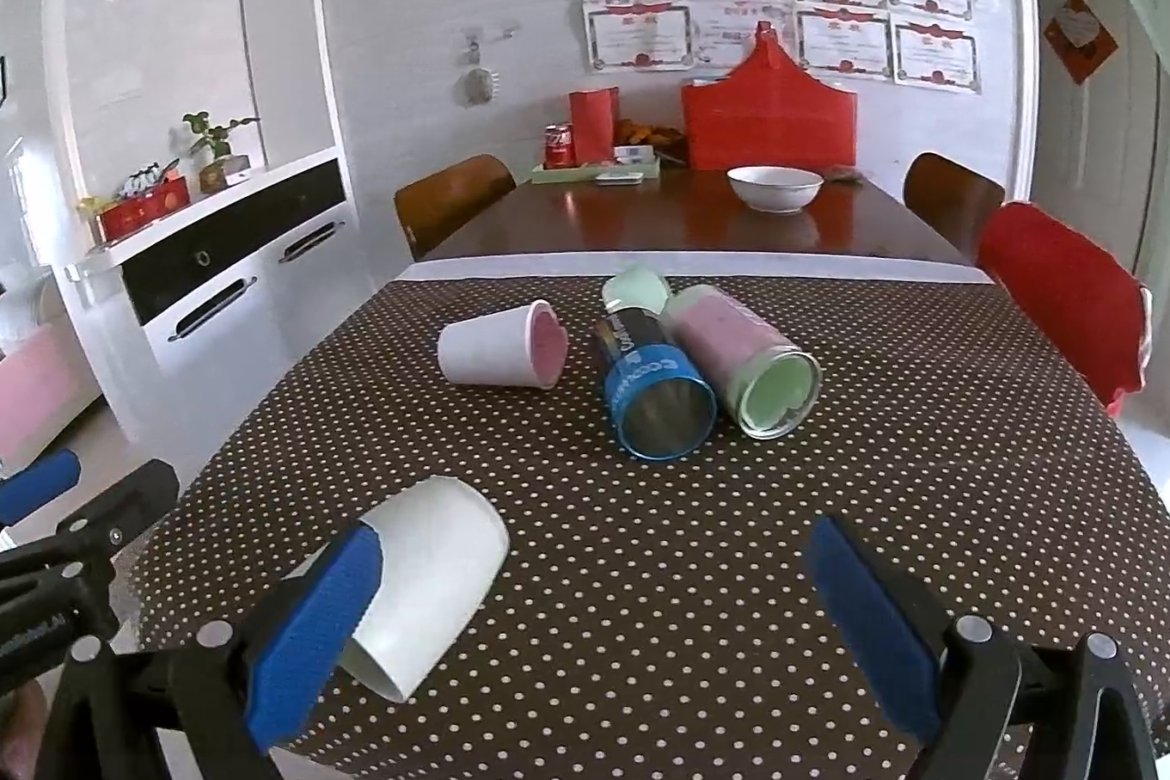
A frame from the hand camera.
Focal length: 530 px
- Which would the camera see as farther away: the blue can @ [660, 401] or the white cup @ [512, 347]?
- the white cup
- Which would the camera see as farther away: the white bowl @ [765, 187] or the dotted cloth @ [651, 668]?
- the white bowl
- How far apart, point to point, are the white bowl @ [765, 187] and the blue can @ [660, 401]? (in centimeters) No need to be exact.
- 62 cm
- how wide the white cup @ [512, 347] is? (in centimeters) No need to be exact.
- 6 cm
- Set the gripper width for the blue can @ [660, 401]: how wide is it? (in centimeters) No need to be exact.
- 6 cm
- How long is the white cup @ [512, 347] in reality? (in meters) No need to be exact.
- 0.11 m
